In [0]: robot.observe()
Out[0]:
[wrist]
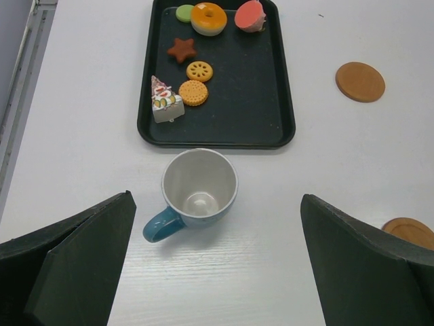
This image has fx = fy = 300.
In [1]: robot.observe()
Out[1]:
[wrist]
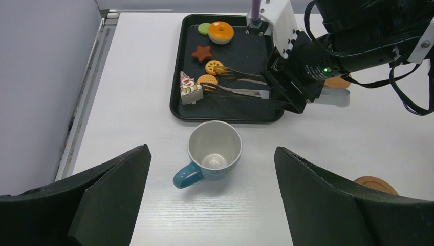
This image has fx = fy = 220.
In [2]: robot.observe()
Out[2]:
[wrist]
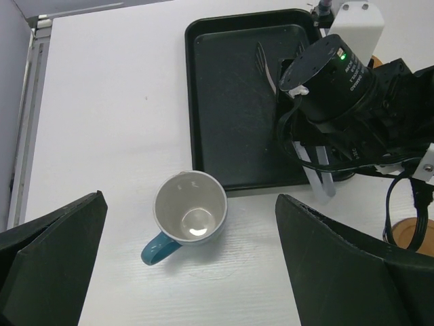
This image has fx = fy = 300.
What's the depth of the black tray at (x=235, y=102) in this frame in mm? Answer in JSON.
{"estimate_mm": 498}

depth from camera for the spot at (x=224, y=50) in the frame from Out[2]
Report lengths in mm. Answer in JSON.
{"estimate_mm": 545}

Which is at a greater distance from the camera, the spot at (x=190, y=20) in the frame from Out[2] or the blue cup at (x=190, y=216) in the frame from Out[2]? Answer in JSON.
{"estimate": "spot at (x=190, y=20) in the frame from Out[2]"}

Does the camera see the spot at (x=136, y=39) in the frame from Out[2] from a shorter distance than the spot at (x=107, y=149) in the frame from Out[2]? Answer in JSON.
{"estimate": false}

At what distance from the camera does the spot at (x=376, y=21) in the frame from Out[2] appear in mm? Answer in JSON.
{"estimate_mm": 278}

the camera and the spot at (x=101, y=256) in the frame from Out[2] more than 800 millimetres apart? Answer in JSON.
{"estimate": false}

